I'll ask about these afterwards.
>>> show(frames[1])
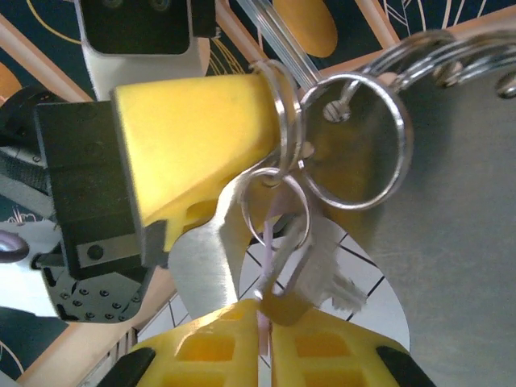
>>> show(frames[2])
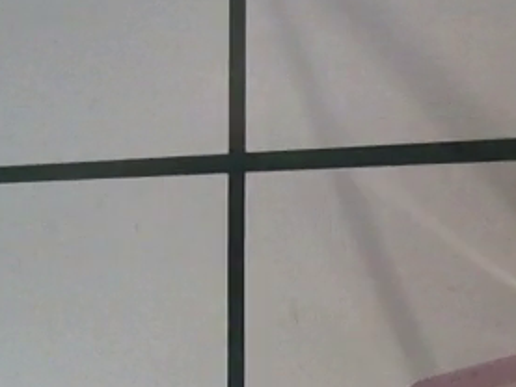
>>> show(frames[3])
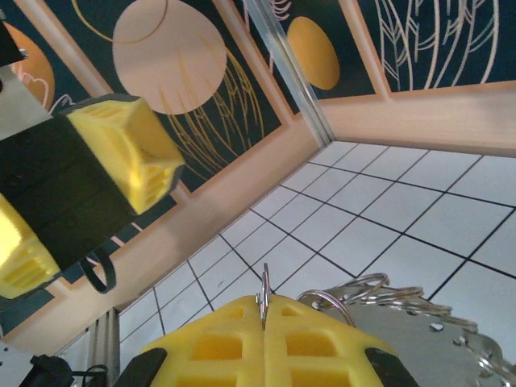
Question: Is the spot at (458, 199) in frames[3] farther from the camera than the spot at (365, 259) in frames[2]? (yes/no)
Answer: Yes

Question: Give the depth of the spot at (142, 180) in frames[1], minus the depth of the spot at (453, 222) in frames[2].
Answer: -5.9 cm

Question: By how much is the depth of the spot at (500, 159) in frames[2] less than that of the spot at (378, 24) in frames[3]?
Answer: 42.7 cm

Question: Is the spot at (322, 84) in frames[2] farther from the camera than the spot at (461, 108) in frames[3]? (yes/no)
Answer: No

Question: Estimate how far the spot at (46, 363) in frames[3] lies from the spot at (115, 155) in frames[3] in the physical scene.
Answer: ~47.5 cm

